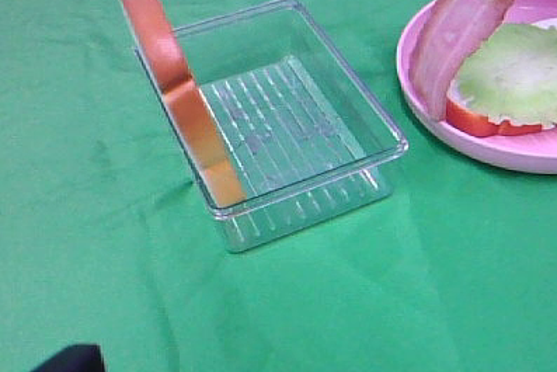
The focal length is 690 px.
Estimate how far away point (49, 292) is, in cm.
43.0
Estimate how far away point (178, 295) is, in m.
0.426
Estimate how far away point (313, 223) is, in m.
0.456
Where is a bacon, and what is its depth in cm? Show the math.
Position in the image: (469, 11)
Endpoints: (438, 0), (490, 33)
Size in the image = √((490 - 438)² + (33 - 0)²) = 62 px
Real size ≈ 4.2 cm
Depth = focal length × real size / size in the image = 690 × 4.2 / 62 = 46.7 cm
